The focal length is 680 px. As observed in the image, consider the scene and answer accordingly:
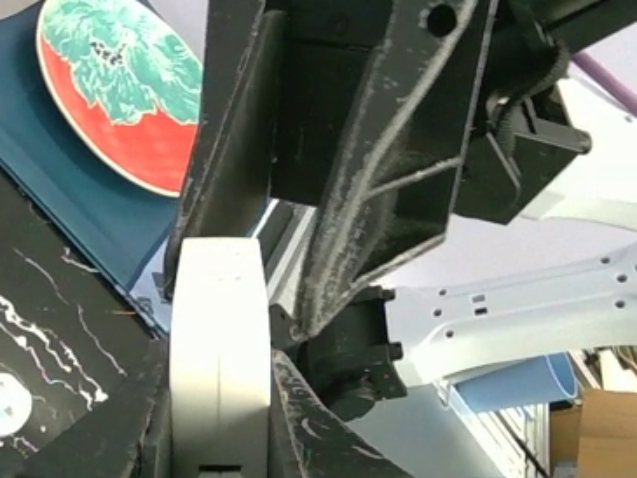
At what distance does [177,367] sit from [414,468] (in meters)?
0.697

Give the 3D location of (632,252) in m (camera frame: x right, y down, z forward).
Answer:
(0.207, 0.009, 0.479)

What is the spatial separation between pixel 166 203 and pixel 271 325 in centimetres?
14.6

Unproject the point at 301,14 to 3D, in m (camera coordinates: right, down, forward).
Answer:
(-0.005, -0.063, 0.194)

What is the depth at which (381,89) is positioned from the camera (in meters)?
0.164

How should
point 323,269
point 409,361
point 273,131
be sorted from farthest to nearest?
point 409,361
point 273,131
point 323,269

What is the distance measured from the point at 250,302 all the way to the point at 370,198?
6.4cm

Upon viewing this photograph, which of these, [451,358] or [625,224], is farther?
[451,358]

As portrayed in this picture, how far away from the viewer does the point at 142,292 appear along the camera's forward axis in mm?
531

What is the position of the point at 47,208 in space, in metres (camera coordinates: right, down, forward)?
(-0.202, -0.023, 0.489)

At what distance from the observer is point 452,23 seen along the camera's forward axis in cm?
17.0

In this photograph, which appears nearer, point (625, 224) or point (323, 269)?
point (323, 269)

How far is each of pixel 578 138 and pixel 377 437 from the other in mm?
472

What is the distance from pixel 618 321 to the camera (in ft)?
1.542

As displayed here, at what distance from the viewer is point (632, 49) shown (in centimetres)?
70.5

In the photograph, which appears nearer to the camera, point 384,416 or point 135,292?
point 135,292

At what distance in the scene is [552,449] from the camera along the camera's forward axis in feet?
3.645

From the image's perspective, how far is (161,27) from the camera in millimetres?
674

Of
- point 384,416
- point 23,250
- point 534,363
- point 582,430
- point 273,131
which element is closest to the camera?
point 273,131

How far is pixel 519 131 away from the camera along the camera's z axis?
0.306 meters

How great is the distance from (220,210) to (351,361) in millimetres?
356

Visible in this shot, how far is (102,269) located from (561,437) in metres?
0.875

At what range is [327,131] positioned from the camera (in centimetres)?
20.7
